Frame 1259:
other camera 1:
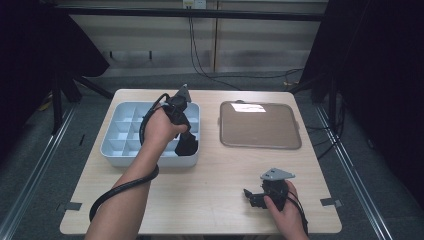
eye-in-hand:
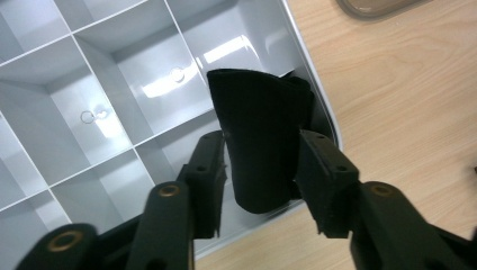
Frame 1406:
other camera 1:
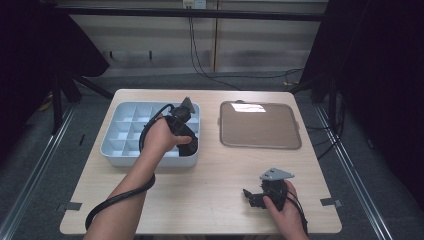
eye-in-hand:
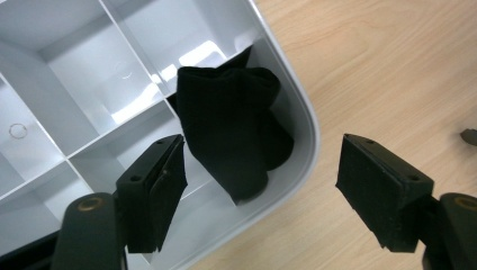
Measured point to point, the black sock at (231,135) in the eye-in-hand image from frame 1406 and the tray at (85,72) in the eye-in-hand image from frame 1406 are 0.13 m apart.
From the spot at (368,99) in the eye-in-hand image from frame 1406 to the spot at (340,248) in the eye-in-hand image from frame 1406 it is 0.14 m.
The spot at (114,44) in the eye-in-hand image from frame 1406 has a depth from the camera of 0.18 m.
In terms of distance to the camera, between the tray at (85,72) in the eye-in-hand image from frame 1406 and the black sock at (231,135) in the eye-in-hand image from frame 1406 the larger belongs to the tray.
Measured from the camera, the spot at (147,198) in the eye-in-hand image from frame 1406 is 0.07 m away.
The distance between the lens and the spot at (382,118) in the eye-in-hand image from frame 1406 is 0.22 m.
